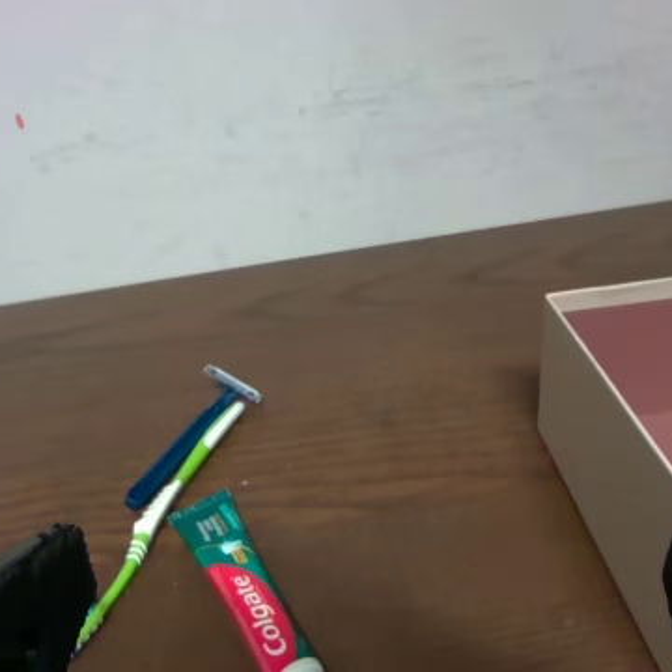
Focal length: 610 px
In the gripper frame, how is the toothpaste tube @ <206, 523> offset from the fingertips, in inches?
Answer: 3.2 inches to the left; 6.0 inches down; 6.6 inches forward.
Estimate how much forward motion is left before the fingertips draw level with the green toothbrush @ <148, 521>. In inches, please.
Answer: 6.8 inches.
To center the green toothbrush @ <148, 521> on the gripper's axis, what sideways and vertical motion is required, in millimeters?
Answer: 114 millimeters to the left; 156 millimeters down.
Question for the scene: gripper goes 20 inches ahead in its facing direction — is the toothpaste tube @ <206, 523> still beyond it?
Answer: No.
